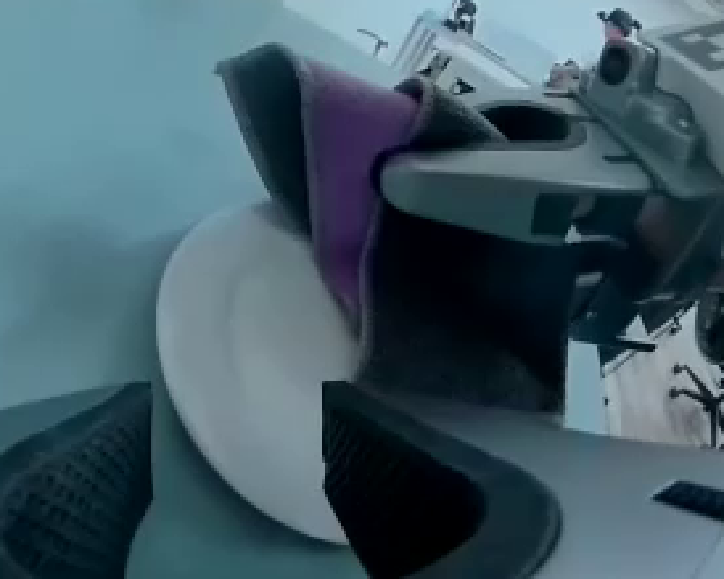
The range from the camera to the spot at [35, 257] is 0.123 metres.
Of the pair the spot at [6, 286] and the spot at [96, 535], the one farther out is the spot at [6, 286].
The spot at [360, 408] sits 0.091 metres from the camera.
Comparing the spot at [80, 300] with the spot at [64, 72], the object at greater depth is the spot at [64, 72].
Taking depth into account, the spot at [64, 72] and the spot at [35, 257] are 0.164 metres apart.
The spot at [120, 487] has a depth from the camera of 0.080 metres.
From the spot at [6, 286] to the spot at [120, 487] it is 0.090 metres.
